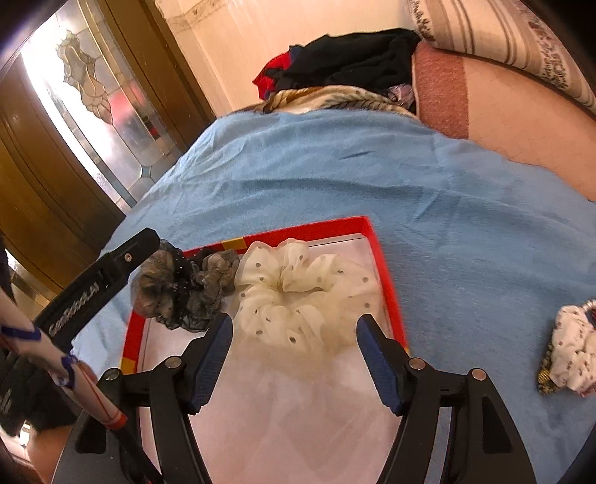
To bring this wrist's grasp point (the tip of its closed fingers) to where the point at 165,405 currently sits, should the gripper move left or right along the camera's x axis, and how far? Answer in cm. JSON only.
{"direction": "left", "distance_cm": 4.0}

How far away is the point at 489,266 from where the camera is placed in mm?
160

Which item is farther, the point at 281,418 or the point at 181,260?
the point at 181,260

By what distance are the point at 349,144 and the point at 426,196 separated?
0.534 feet

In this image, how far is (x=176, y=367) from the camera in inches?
2.69

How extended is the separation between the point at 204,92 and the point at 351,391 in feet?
3.685

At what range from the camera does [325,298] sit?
0.527 feet

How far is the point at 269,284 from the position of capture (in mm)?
180

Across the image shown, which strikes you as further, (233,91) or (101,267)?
(233,91)

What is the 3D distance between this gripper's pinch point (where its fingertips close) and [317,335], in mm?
33

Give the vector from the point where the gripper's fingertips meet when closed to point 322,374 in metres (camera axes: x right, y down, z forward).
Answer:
(0.020, 0.052, 0.026)

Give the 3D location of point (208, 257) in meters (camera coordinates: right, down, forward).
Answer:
(-0.078, 0.000, 0.199)

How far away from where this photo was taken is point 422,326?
0.158 metres

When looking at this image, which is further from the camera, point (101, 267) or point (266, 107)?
point (266, 107)

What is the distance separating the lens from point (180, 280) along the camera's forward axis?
0.185 meters

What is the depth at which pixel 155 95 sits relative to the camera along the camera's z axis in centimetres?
60.5

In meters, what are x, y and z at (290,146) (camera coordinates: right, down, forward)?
(-0.007, -0.193, 0.363)

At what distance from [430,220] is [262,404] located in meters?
0.238

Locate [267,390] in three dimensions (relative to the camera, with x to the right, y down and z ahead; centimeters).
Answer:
(-2.1, 10.4, 15.8)

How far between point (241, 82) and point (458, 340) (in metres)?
1.078

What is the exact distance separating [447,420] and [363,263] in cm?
15.6

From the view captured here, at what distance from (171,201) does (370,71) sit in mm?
509

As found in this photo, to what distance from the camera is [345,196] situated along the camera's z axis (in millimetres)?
261

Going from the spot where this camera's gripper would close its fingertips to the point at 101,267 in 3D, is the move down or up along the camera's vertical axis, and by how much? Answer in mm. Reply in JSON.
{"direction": "up", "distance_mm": 32}

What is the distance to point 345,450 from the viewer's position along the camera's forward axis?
0.380ft

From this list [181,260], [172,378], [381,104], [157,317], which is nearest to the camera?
[172,378]

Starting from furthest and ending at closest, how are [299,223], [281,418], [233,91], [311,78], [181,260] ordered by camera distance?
1. [233,91]
2. [311,78]
3. [299,223]
4. [181,260]
5. [281,418]
